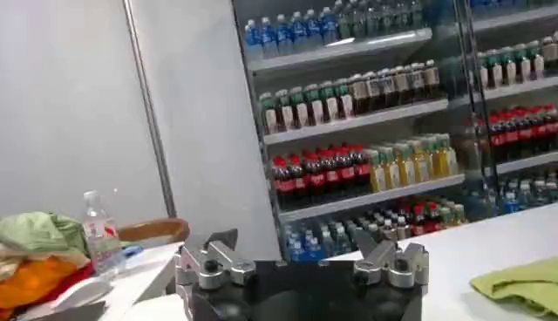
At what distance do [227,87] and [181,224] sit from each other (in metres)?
0.881

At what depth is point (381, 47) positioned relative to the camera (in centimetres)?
135.2

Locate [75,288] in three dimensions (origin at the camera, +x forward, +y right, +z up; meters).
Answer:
(0.612, -0.439, -0.267)

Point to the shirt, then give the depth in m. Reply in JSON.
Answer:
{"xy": [523, 283], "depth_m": 0.372}

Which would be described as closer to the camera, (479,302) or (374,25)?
(479,302)

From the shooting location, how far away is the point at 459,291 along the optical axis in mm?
387

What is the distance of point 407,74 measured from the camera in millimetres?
1348

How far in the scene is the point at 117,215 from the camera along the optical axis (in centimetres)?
182.7

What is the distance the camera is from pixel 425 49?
4.738 feet

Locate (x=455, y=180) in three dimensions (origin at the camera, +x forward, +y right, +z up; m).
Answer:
(1.345, 0.826, -0.076)

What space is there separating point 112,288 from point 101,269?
0.087 meters

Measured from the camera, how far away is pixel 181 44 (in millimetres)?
1796

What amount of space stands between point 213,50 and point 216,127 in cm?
48.8

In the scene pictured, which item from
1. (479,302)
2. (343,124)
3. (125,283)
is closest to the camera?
(479,302)

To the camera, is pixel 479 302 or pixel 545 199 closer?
pixel 479 302

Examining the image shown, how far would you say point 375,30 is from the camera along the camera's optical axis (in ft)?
4.476

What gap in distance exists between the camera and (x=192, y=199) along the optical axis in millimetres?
1845

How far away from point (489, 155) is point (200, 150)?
5.061ft
